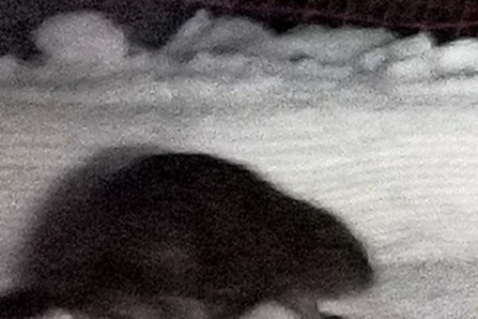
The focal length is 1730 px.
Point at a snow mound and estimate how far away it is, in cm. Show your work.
Pixel: (82, 40)
Edge pixels: (36, 33), (127, 45)
Size in the image = sqrt((127 - 36)^2 + (45 - 33)^2) = 92 px
Actual size: about 18.6 cm
Depth = focal length * actual size / size in the image = 1730 * 18.6 / 92 = 349.8 cm
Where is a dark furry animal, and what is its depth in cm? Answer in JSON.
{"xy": [171, 248], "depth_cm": 336.6}
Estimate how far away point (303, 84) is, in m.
3.462
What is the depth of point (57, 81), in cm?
345.8
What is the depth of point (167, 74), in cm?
347.5
